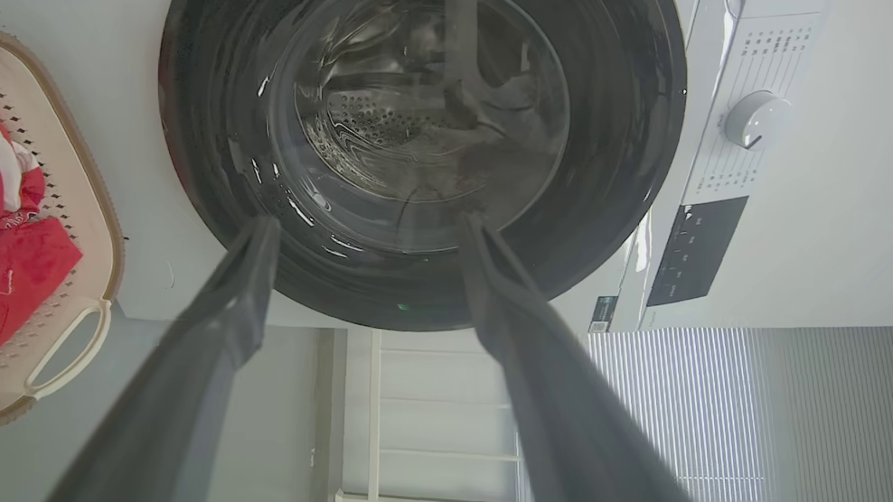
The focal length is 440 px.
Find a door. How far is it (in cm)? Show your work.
Location: (625, 83)
Opposite edges: (161, 107), (683, 107)
Span in the image = 683 − 161 = 522 px
Actual span ≈ 48.0 cm
Distance from the camera = focal length × actual span ÷ span in the image = 440 × 48.0 ÷ 522 = 40.5 cm
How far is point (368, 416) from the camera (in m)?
2.03
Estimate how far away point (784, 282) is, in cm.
55.2
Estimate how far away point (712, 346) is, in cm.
173.5
